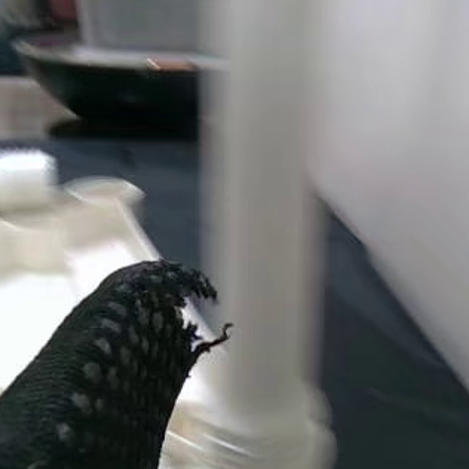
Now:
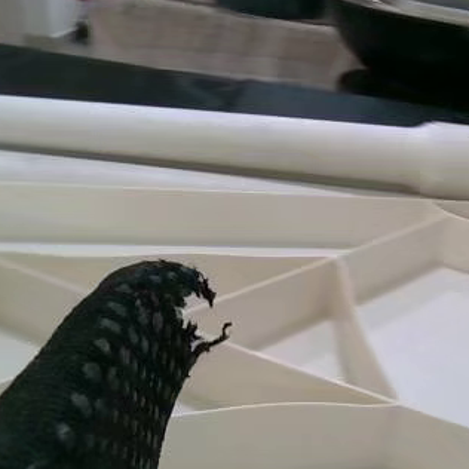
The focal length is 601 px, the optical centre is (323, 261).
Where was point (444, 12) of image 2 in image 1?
[119, 57]
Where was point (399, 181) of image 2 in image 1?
out of view
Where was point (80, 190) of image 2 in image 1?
out of view
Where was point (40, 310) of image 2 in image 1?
out of view
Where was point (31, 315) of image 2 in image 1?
out of view
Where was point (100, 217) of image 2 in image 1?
out of view
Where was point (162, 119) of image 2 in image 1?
out of view
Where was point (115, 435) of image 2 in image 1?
on the gripper
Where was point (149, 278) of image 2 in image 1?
on the gripper
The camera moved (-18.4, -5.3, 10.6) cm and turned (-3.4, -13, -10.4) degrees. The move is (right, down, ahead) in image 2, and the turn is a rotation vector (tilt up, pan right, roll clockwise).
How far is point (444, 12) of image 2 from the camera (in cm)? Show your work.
Match in image 1: (119, 57)
Lens distortion: small
With the camera's turn undone = (119, 57) rotated by (3.4, 13, 10.4) degrees = (301, 5)
Disparity in x = 301 - 444 = -143 px
Pixels from centre = 301 - 323 = -22 px
Depth = (focal length * move right - pixels from centre * move ahead) / disparity = (601 * (-18.4) - (-22) * 10.6) / (-143) = (-11058.4 - (-233.2)) / (-143) = -10825.2 / (-143) = 75.7 cm
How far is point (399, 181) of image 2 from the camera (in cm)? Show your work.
Match in image 1: out of view, so can't triangulate
Estimated depth ~ 38.3 cm
